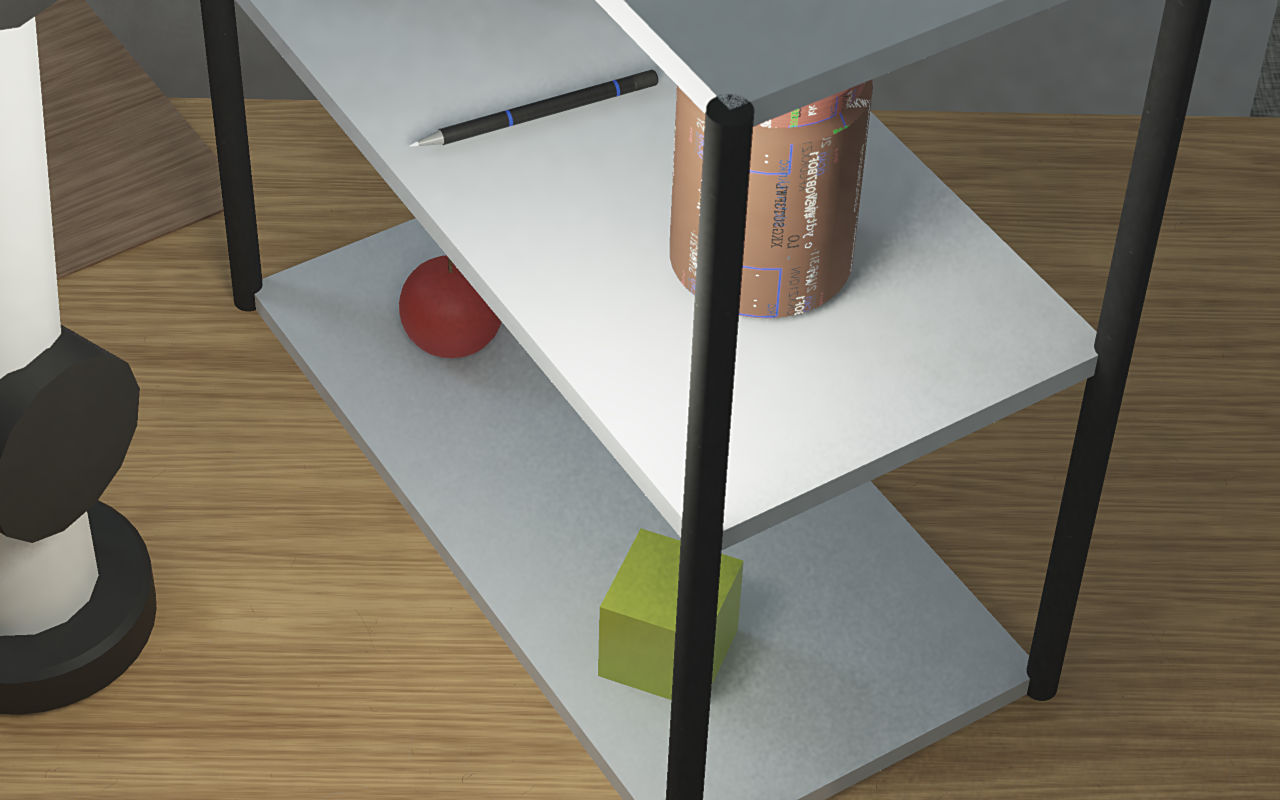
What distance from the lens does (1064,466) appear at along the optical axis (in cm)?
162.0

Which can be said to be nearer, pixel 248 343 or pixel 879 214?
pixel 879 214

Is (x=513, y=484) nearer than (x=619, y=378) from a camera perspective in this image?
No

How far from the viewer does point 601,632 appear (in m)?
1.460

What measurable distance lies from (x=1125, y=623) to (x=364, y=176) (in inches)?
22.57

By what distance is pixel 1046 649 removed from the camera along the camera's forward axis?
1.470 meters

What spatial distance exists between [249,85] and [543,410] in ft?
2.350

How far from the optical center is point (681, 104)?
1.259 metres

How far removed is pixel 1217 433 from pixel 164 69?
38.30 inches

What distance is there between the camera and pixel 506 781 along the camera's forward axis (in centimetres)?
145.6

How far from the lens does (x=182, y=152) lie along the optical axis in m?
1.785

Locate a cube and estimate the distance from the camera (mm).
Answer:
[652, 615], 1442 mm

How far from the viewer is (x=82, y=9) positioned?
1.882m

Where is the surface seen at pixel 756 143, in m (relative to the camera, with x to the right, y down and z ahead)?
(0.052, -0.115, 1.236)

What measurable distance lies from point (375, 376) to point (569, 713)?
27.3cm

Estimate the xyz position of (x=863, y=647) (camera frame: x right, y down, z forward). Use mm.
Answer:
(122, 135, 1506)

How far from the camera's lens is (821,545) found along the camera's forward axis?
1.555 meters
